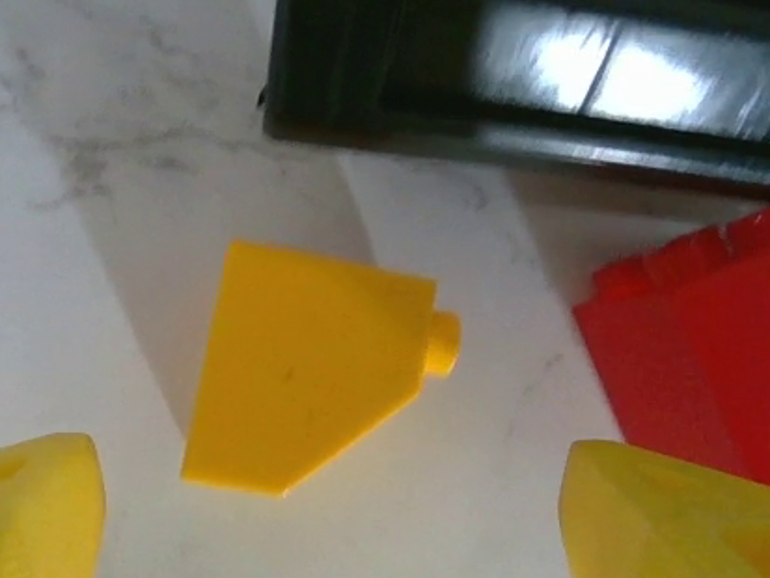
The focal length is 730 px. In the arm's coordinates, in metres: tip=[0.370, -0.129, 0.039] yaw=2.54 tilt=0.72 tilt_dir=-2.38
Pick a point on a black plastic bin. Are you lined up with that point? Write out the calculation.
Black plastic bin: pixel (571, 66)
Where the gripper would land if it went straight down: (333, 476)
Gap right in the image ≈ 0.031 m
Gap up in the image ≈ 0.055 m
Image right, in the arm's axes = (cos(yaw), sin(yaw)) = (cos(2.54), sin(2.54)) = (-0.824, 0.566)
Image up, in the arm's axes = (-sin(yaw), cos(yaw)) = (-0.566, -0.824)
Move = gap right * image right + gap up * image up = 0.031 * (-0.824, 0.566) + 0.055 * (-0.566, -0.824) = (-0.057, -0.028) m
Target = tip + move = (0.370, -0.129) + (-0.057, -0.028) = (0.313, -0.157) m
Distance to move = sqrt((-0.057)^2 + (-0.028)^2) = 0.064 m
Lined up (within 0.02 m)? 0.064 >= 0.02, so no
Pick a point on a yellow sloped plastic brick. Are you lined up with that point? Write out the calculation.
Yellow sloped plastic brick: pixel (301, 385)
Where the gripper would land if it went straight down: (333, 476)
Gap right in the image ≈ -0.004 m
Gap up in the image ≈ 0.012 m
Image right, in the arm's axes = (cos(yaw), sin(yaw)) = (cos(2.54), sin(2.54)) = (-0.824, 0.566)
Image up, in the arm's axes = (-sin(yaw), cos(yaw)) = (-0.566, -0.824)
Move = gap right * image right + gap up * image up = -0.004 * (-0.824, 0.566) + 0.012 * (-0.566, -0.824) = (-0.003, -0.012) m
Target = tip + move = (0.370, -0.129) + (-0.003, -0.012) = (0.367, -0.141) m
Distance to move = sqrt((-0.003)^2 + (-0.012)^2) = 0.012 m
Lined up (within 0.02 m)? 0.012 < 0.02, so yes
